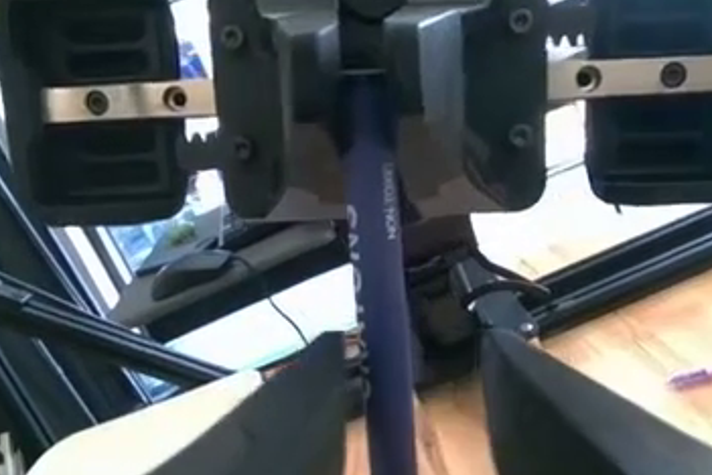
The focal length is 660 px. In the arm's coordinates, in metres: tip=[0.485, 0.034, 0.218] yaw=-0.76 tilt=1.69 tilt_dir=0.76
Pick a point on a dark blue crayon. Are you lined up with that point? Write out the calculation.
Dark blue crayon: at (384, 346)
Where the gripper would land if lowered vertically: below the image
Gap right in the image ≈ -0.005 m
Gap up in the image ≈ 0.009 m
Image right, in the arm's axes = (cos(yaw), sin(yaw)) = (cos(-0.76), sin(-0.76)) = (0.725, -0.689)
Image up, in the arm's axes = (-sin(yaw), cos(yaw)) = (0.689, 0.725)
Move = gap right · image right + gap up · image up = -0.005 · (0.725, -0.689) + 0.009 · (0.689, 0.725) = (0.003, 0.010) m
Goal = tip + move = (0.485, 0.034) + (0.003, 0.010) = (0.488, 0.044) m
Distance to move = √(0.003² + 0.010²) = 0.010 m
Lined up (within 0.02 m)? 0.010 < 0.02, so yes
